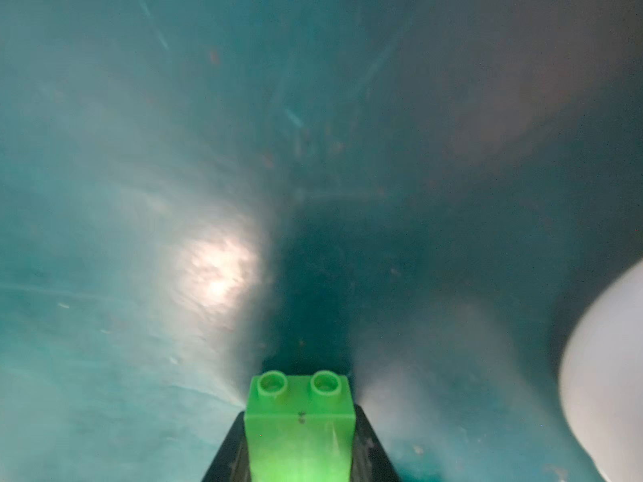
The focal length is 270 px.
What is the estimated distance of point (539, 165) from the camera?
7.5cm

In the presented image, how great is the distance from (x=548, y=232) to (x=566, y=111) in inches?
1.09

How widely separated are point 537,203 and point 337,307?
2.33 inches

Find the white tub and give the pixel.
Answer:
[633,367]

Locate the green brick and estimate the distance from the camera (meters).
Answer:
[298, 438], 0.074 meters

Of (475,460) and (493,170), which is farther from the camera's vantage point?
(475,460)

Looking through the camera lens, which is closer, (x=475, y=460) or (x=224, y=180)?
(x=224, y=180)

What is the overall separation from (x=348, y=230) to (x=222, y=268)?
0.039 metres

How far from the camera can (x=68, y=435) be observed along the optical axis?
0.097 metres

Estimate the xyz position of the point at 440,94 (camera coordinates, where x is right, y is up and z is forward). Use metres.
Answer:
(0.028, 0.032, 0.070)

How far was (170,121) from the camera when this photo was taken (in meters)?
0.069

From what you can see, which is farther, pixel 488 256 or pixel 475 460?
pixel 475 460

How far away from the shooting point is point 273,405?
0.246ft

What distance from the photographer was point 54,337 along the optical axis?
8.5cm

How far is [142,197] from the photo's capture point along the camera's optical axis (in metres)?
0.074

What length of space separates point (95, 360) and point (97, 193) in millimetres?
58

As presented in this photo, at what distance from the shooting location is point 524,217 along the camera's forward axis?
3.10 inches

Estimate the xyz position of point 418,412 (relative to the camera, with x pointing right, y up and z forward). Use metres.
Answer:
(0.034, -0.058, 0.097)

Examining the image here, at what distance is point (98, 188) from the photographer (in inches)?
2.85
